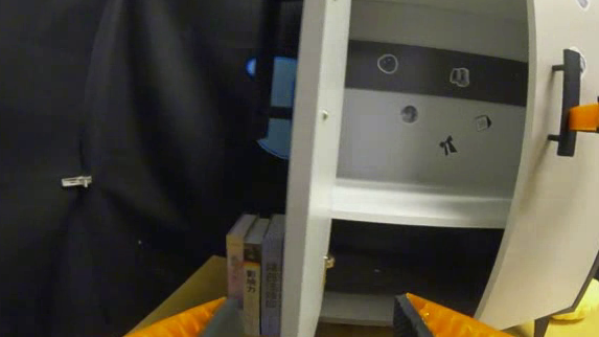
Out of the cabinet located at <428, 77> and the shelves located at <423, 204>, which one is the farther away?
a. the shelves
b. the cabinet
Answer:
b. the cabinet
